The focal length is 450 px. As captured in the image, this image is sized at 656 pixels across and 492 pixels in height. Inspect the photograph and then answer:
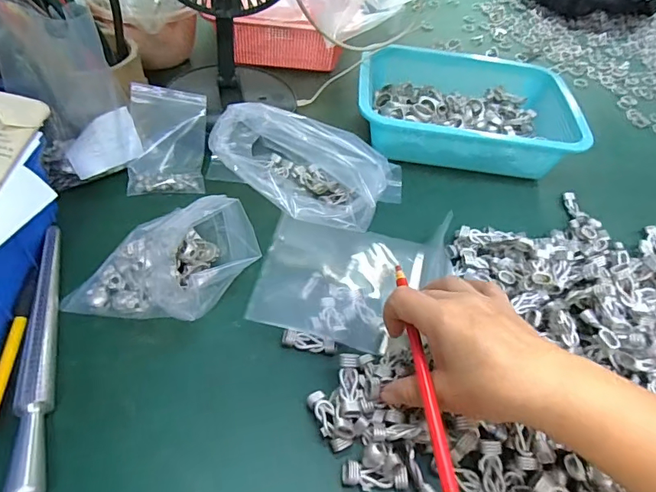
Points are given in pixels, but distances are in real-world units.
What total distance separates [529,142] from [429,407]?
1.230 ft

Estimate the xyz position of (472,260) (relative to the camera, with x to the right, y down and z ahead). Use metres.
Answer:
(0.141, 0.014, 0.446)

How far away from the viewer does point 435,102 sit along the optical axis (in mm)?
598

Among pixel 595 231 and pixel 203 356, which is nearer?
pixel 203 356

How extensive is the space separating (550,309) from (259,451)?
9.93 inches

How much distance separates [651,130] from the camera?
0.691 meters

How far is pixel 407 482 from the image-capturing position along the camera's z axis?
0.315 metres

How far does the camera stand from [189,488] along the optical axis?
1.018 ft

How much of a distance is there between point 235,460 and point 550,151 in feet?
1.531

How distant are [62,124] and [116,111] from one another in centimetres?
5.1

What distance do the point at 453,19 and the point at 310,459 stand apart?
85.2cm

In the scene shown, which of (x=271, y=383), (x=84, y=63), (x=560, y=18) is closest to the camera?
(x=271, y=383)

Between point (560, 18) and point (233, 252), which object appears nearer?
point (233, 252)

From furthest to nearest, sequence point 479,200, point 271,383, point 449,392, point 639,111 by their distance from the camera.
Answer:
point 639,111, point 479,200, point 271,383, point 449,392

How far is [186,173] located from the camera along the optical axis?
1.628 ft

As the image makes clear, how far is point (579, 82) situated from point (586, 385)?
26.26 inches

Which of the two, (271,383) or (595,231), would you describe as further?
(595,231)

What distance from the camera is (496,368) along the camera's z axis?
26.6cm

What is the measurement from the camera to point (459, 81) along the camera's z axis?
637 millimetres

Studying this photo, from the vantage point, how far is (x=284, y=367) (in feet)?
1.221

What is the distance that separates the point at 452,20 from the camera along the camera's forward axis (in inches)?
34.42

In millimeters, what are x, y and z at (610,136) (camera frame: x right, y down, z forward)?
(419, -163, 675)

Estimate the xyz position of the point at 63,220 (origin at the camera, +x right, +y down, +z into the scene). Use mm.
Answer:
(-255, -25, 438)
